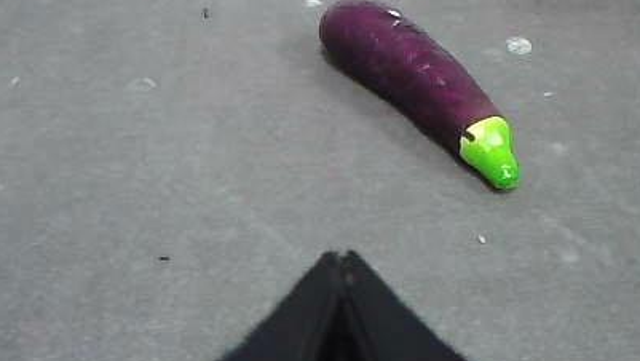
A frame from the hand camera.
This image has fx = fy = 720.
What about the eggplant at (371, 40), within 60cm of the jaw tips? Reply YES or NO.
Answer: YES
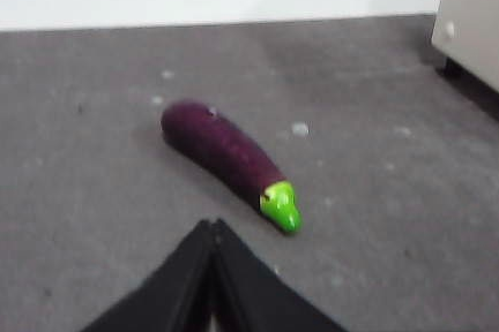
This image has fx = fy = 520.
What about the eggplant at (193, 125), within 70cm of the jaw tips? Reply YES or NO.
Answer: YES
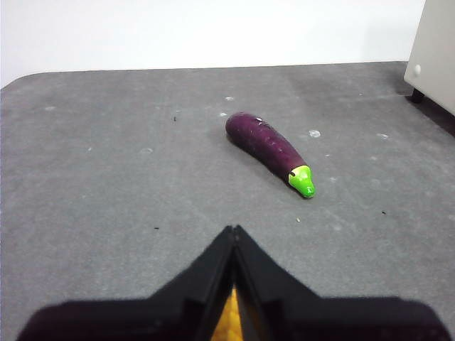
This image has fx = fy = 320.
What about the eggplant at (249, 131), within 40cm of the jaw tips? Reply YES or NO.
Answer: YES
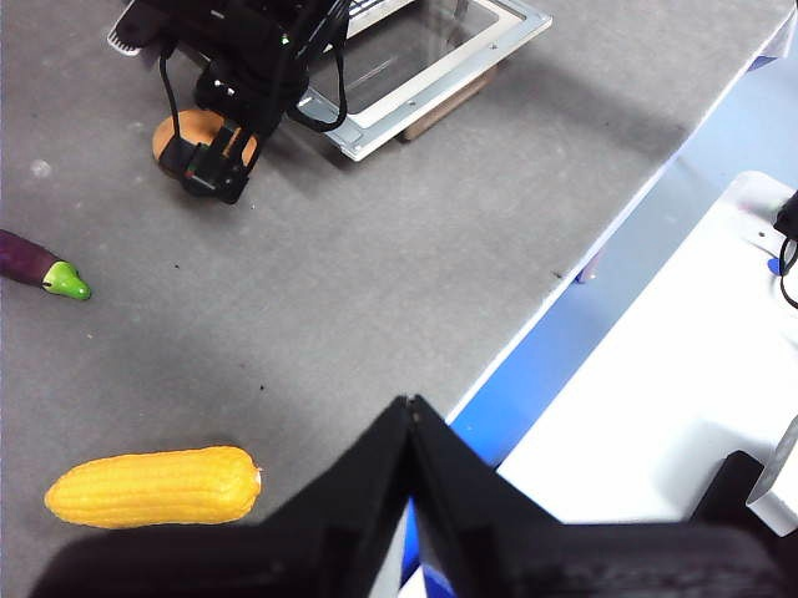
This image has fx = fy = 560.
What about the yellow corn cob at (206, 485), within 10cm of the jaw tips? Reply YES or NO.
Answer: NO
